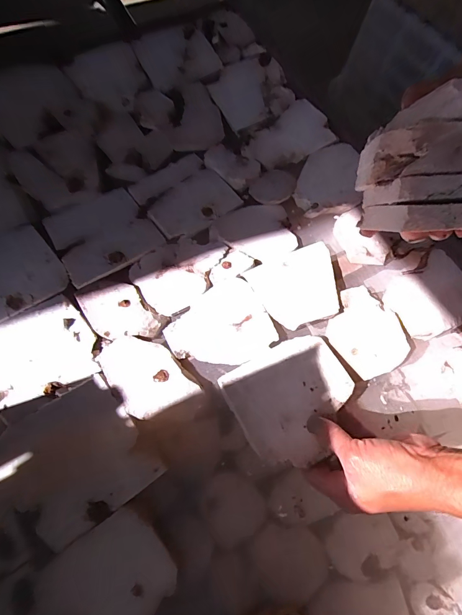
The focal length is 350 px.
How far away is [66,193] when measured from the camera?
0.445 meters

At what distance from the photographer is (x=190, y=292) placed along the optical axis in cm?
39.3

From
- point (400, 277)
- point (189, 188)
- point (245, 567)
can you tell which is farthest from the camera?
point (189, 188)

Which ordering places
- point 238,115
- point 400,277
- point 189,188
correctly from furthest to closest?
point 238,115
point 189,188
point 400,277

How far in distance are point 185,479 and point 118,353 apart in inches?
5.76

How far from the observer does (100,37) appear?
50.83 inches

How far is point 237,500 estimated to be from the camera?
0.375 meters

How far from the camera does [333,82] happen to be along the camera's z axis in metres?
1.107

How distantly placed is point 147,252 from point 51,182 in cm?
16.1

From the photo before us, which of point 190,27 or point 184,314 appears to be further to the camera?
point 190,27

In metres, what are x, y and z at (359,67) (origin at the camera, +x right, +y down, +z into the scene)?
(0.384, -0.716, 1.057)

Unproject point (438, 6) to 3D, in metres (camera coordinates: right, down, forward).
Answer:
(0.445, -0.646, 0.759)

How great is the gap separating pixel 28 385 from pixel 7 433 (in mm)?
44

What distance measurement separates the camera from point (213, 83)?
20.51 inches

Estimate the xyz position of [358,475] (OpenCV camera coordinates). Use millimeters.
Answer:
(98, 130, 273)

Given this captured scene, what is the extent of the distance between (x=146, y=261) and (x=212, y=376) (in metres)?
0.156

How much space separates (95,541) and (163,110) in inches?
20.36

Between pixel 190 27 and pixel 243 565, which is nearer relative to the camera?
pixel 243 565

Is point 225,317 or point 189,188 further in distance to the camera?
point 189,188

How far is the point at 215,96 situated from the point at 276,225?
230 mm

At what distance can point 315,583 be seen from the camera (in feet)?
1.159

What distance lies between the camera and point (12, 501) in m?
0.306

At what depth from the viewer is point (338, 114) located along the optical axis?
45.62 inches
